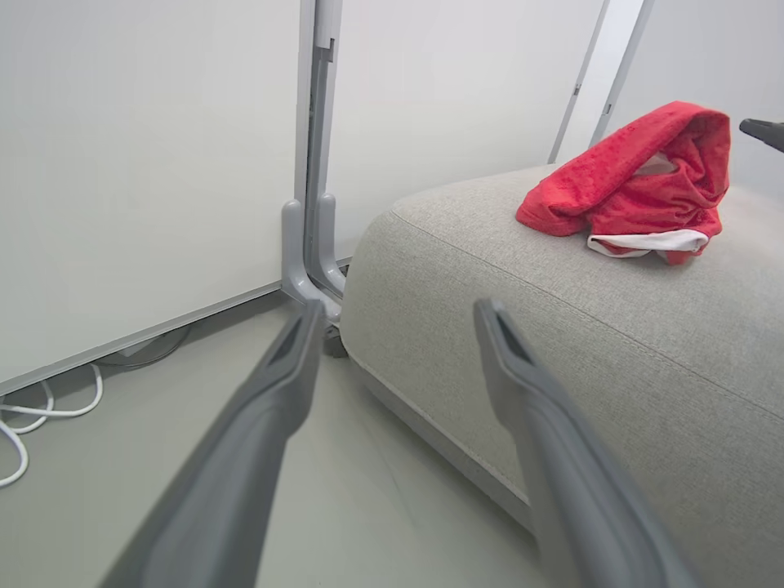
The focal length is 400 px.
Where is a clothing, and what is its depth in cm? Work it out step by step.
Pixel: (639, 179)
Edge pixels: (614, 256), (632, 122)
Size in pixels = √((632 - 614)² + (256 - 122)²) = 135 px
True size ≈ 13.8 cm
Distance from the camera = focal length × true size / size in pixels = 400 × 13.8 / 135 = 40.9 cm
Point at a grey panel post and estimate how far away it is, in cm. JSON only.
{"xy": [314, 163], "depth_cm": 71.8}
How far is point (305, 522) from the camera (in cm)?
48.7
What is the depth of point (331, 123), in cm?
70.1
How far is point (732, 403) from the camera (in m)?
0.30
